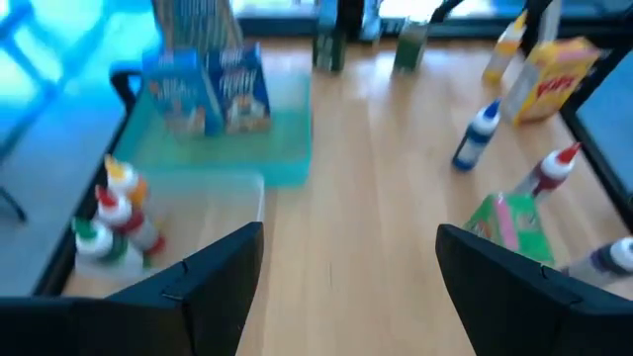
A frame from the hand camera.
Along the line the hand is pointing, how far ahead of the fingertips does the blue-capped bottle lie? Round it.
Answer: 0.31 m.
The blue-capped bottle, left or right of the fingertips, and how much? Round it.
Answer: Right by 0.20 m.
